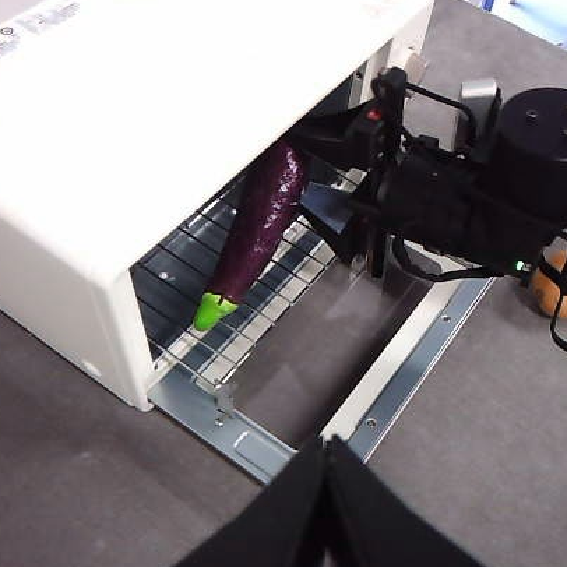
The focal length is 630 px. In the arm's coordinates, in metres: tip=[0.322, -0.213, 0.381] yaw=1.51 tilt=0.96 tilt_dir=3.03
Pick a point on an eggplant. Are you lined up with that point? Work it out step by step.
Eggplant: pixel (275, 178)
Where the gripper would land if lowered straight down: below the picture
Gap right in the picture ~ -0.023 m
Gap up in the picture ~ 0.307 m
Picture right, in the arm's axes = (cos(yaw), sin(yaw)) = (cos(1.51), sin(1.51)) = (0.061, 0.998)
Picture up, in the arm's axes = (-sin(yaw), cos(yaw)) = (-0.998, 0.061)
Move = gap right * picture right + gap up * picture up = -0.023 * (0.061, 0.998) + 0.307 * (-0.998, 0.061) = (-0.308, -0.004) m
New position = tip + move = (0.322, -0.213) + (-0.308, -0.004) = (0.014, -0.217) m
Distance to move = sqrt((-0.308)**2 + (-0.004)**2) = 0.308 m
Lined up (within 0.02 m)? 0.308 >= 0.02, so no
